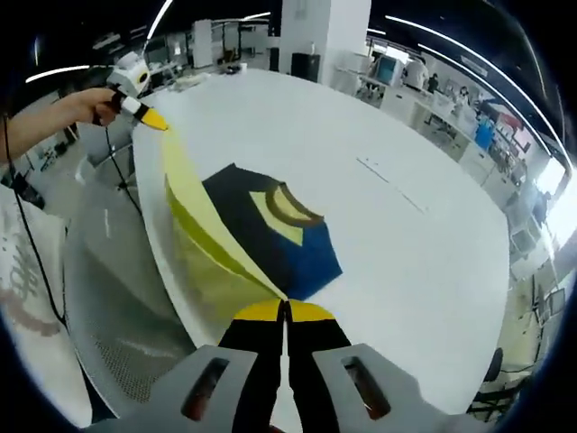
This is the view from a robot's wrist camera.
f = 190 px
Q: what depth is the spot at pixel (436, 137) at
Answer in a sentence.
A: The camera sees the spot at pixel (436, 137) at a depth of 276.6 centimeters.
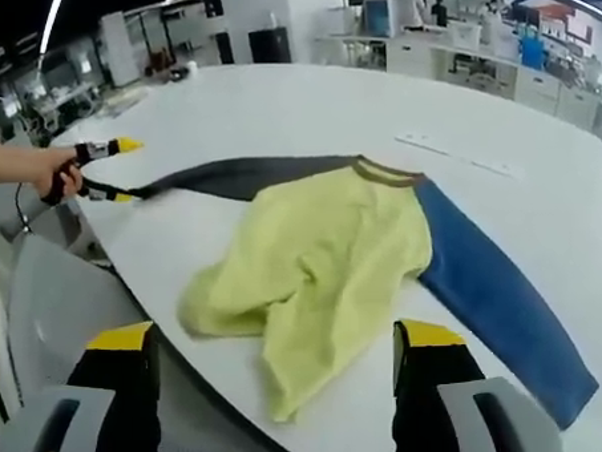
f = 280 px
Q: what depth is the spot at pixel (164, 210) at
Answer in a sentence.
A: The camera sees the spot at pixel (164, 210) at a depth of 47.4 centimeters.
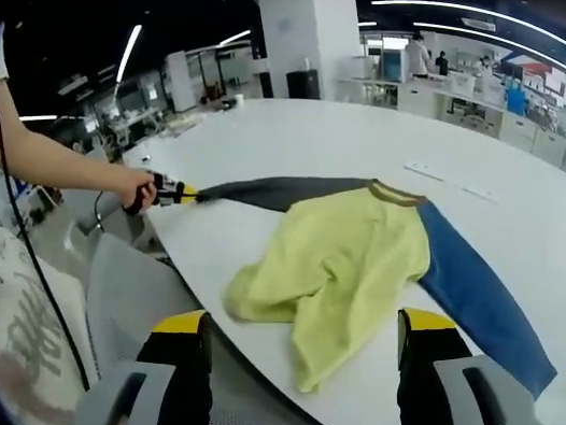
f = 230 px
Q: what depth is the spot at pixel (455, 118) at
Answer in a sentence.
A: The camera sees the spot at pixel (455, 118) at a depth of 302.8 centimeters.
